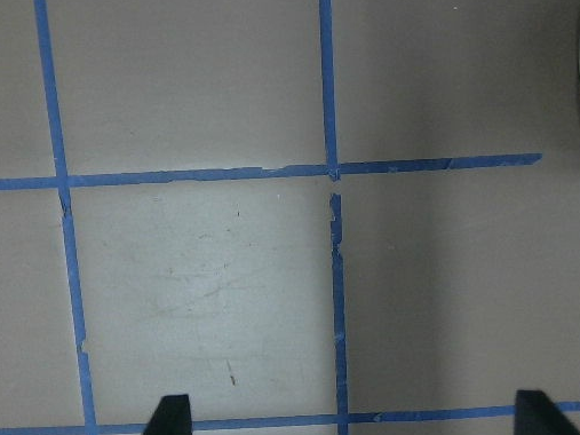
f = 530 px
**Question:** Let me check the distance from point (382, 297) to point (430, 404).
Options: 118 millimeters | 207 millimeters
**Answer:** 118 millimeters

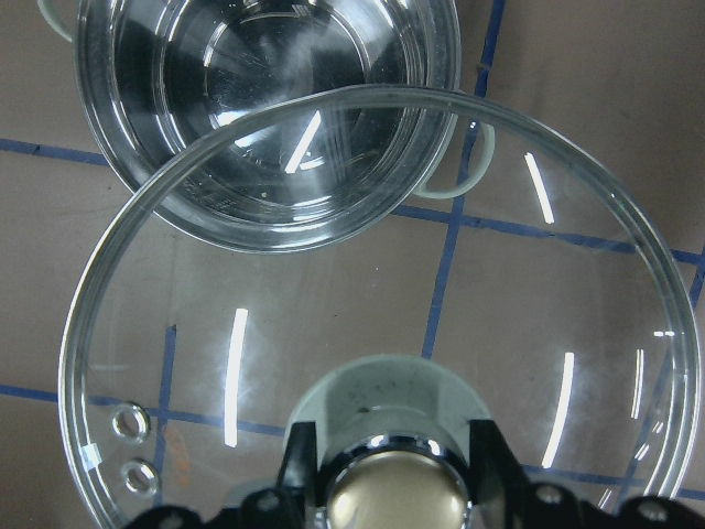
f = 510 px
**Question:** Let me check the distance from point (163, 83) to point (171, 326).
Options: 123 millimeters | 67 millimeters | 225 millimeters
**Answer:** 225 millimeters

